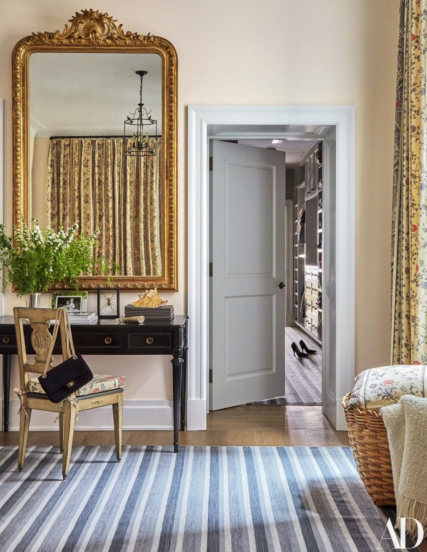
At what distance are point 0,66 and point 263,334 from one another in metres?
2.82

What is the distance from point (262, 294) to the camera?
431cm

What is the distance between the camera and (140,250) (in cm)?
352

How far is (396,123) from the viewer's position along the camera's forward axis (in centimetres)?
315

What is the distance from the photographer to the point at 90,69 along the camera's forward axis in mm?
3480

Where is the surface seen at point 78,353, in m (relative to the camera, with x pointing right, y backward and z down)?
(-0.78, -2.92, 0.45)

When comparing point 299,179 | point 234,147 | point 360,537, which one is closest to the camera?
point 360,537

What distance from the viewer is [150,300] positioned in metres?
3.24

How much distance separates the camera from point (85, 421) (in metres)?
3.52

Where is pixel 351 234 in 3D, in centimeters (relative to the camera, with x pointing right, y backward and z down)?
(95, -351, -28)

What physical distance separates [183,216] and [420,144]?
5.16 ft

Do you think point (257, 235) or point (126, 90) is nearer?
point (126, 90)

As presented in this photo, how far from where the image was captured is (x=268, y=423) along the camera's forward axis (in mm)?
3693

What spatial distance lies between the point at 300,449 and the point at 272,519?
901mm

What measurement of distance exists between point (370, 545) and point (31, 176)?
297 centimetres

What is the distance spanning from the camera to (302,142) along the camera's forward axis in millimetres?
6906

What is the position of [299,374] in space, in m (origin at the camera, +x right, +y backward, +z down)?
(0.91, -5.35, 1.04)

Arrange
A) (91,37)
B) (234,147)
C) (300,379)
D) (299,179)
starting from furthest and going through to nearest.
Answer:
(299,179)
(300,379)
(234,147)
(91,37)

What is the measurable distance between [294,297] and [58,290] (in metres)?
6.52

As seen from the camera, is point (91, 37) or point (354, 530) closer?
point (354, 530)

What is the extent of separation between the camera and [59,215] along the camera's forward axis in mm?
3504

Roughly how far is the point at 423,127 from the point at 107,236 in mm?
2079
